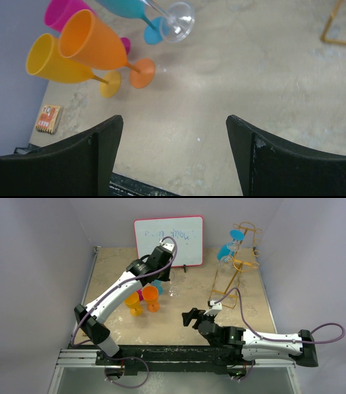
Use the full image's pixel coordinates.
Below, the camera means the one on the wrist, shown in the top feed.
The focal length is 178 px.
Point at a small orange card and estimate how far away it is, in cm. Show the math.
Position in the image: (49, 118)
Opposite edges: (44, 132), (52, 105)
Span in the image = sqrt((52 - 44)**2 + (132 - 105)**2) = 28 px
Physical span ~ 8.6 cm
Depth = focal length * physical span / span in the image = 178 * 8.6 / 28 = 54.7 cm
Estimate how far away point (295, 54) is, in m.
0.27
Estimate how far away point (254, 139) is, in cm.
10.0
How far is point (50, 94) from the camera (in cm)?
59.6
